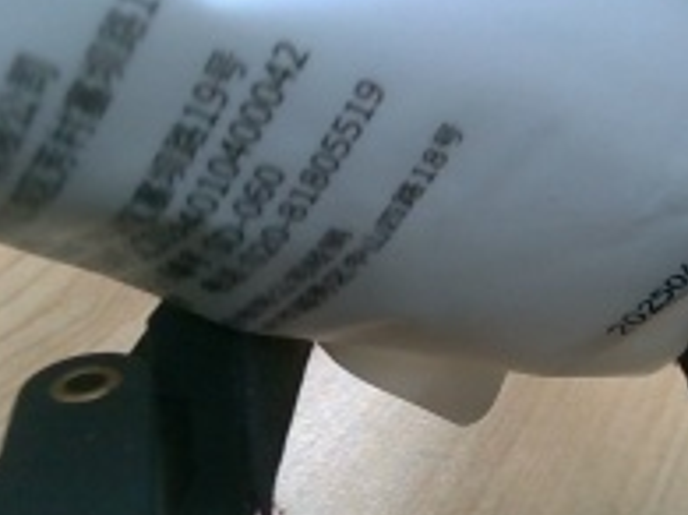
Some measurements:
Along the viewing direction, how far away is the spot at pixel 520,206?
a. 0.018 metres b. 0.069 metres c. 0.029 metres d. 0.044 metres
b

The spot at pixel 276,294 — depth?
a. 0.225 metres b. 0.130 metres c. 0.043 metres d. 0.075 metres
d

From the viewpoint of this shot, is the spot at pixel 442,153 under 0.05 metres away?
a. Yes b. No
b

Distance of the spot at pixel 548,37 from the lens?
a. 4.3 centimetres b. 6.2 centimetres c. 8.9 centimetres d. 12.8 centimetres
b

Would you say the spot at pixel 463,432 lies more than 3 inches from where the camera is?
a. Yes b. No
a

